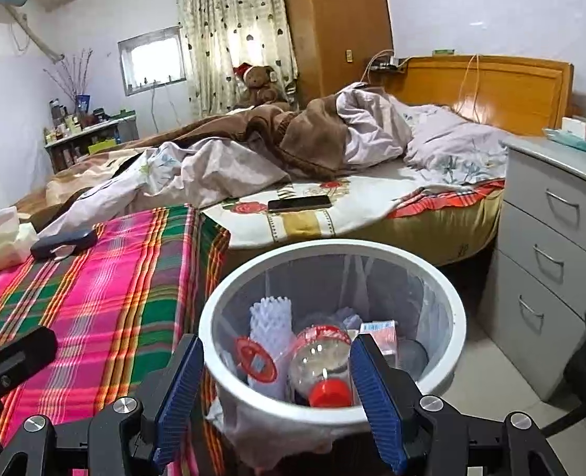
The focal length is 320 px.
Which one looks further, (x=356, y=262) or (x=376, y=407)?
(x=356, y=262)

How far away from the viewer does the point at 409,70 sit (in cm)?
160.0

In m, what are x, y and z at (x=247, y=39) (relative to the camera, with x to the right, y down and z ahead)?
(-0.351, -1.682, 2.344)

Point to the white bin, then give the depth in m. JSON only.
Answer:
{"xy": [438, 281], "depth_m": 0.293}

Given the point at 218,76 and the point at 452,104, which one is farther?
the point at 218,76

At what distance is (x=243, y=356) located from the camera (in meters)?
0.250

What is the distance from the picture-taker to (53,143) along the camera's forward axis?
1978 mm

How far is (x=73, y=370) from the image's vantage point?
0.757ft

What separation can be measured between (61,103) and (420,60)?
279.3 centimetres

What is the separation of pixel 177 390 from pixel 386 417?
0.195ft

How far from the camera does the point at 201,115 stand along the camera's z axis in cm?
250.6

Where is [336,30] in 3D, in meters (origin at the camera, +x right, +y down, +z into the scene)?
(0.295, -1.333, 1.759)

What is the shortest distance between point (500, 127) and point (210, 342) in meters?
1.248

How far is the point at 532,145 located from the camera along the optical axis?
1.946ft

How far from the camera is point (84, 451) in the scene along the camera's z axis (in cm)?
5.4

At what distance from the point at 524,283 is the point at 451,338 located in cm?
63.6

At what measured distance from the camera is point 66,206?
66.6 centimetres

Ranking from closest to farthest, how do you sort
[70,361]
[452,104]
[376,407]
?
[376,407] < [70,361] < [452,104]
